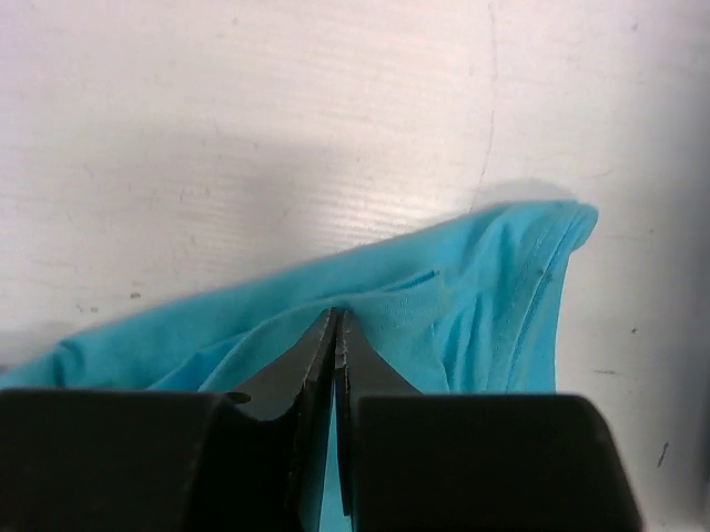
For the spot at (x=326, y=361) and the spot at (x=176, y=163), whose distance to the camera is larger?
spot at (x=176, y=163)
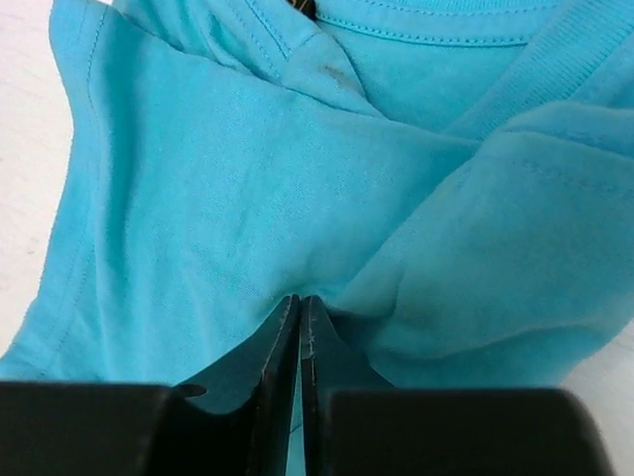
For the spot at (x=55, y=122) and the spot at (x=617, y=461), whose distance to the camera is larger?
spot at (x=55, y=122)
